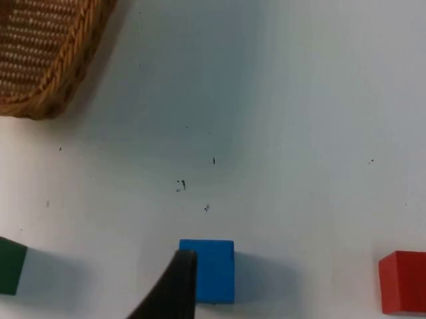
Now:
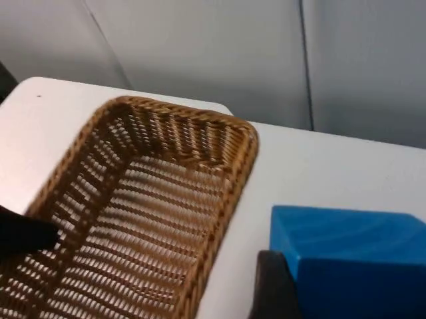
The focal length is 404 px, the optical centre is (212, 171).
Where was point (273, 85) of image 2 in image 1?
out of view
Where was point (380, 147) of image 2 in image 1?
out of view
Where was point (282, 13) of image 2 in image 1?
out of view
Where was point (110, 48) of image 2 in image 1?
out of view
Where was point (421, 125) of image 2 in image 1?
out of view
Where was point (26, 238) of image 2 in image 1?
out of view
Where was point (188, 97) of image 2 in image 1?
out of view
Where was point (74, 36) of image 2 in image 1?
out of view
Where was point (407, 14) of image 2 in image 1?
out of view
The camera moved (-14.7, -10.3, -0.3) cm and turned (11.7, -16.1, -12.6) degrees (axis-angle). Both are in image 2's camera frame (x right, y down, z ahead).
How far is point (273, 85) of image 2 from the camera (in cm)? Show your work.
Match in image 1: out of view, so can't triangulate
Estimated depth ≈ 70.0 cm
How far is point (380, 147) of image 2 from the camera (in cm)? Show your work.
Match in image 1: out of view, so can't triangulate
Estimated depth ≈ 60.6 cm
